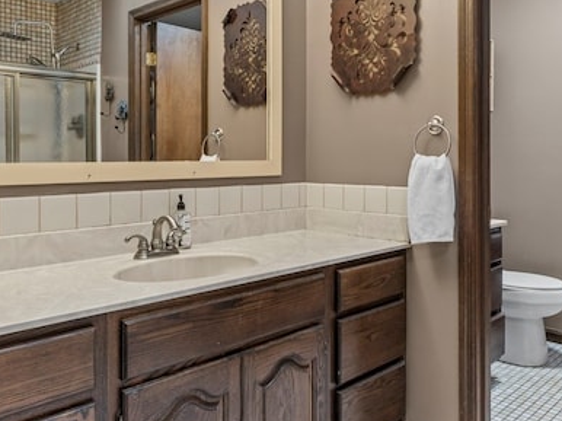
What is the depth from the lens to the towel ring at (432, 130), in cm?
202.5
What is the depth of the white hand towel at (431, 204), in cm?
195.6
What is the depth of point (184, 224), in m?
1.956
